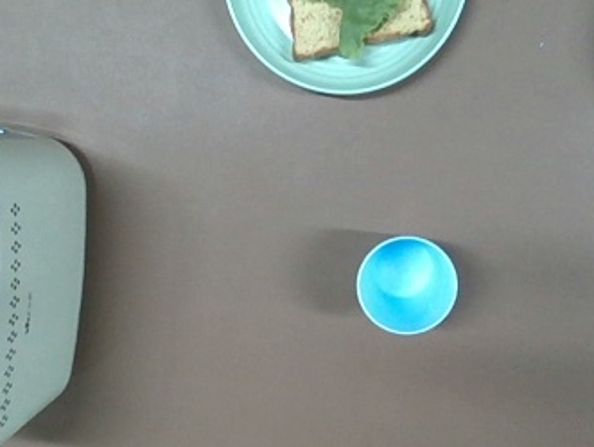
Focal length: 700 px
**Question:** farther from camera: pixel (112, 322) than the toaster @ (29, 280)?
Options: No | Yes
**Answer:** Yes

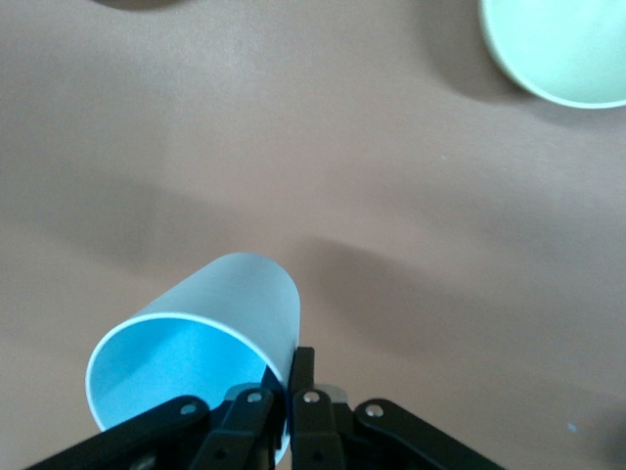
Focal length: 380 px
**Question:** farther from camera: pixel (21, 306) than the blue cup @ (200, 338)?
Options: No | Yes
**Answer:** Yes

